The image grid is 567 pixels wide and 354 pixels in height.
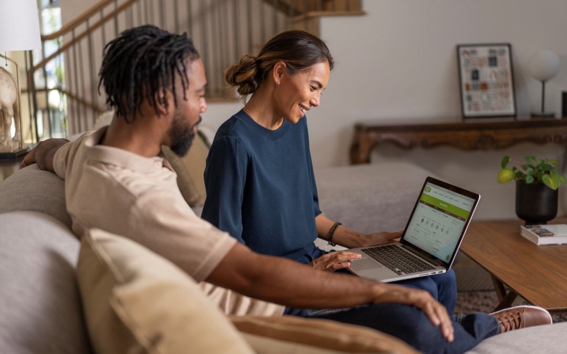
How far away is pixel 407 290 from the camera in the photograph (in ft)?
3.98

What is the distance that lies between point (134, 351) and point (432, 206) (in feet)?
4.00

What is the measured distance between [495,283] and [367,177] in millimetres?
1320

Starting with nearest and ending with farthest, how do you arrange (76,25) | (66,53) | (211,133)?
1. (211,133)
2. (76,25)
3. (66,53)

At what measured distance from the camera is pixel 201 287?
1.26 meters

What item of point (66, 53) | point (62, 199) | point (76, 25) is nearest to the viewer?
point (62, 199)

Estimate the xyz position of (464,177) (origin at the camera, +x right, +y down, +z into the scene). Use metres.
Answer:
(1.42, 0.00, 4.69)

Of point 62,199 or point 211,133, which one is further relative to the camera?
point 211,133

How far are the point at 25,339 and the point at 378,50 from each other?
3939 millimetres

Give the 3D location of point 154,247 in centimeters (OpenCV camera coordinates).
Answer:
(-23, 13, 107)

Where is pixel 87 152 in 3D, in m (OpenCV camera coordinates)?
(-0.38, -0.05, 1.15)

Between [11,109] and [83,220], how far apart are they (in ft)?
4.00

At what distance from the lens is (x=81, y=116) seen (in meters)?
5.63

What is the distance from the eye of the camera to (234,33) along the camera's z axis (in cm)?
528

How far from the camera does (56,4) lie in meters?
7.46

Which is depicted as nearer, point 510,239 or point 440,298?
point 440,298

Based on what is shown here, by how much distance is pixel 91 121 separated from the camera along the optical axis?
5645 millimetres

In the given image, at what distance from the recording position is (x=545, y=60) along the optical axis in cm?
429

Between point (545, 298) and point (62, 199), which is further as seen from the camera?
point (545, 298)

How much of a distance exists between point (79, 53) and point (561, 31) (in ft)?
13.8

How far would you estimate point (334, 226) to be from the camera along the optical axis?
6.49 ft

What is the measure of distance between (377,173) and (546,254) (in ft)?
5.03

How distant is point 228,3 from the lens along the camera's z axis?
5.62 meters
